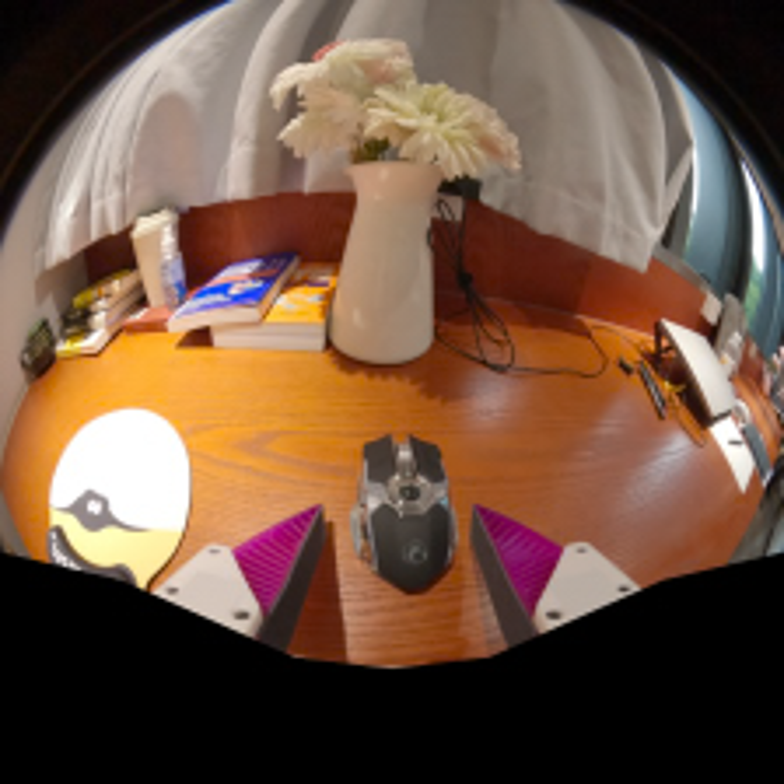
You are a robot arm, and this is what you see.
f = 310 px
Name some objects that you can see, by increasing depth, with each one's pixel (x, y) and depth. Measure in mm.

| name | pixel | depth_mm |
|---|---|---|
| black computer mouse | [404, 519] | 176 |
| white vase | [383, 309] | 314 |
| clear plastic bottle | [173, 274] | 340 |
| book | [295, 320] | 340 |
| book | [243, 292] | 348 |
| book | [148, 320] | 359 |

